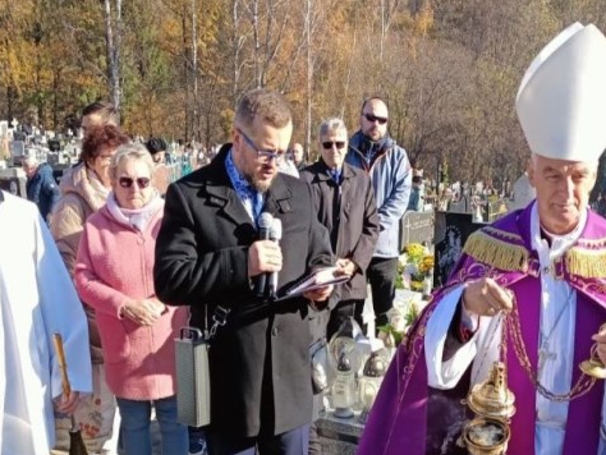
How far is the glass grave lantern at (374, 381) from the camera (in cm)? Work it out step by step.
Opposite edges: (386, 348), (361, 415)
Actual span ≈ 43.3 cm
Span in the image = √((386 - 361)² + (415 - 348)²) = 72 px
Focal length ≈ 850 px
Distance = focal length × actual span / span in the image = 850 × 43.3 / 72 = 511.2 cm
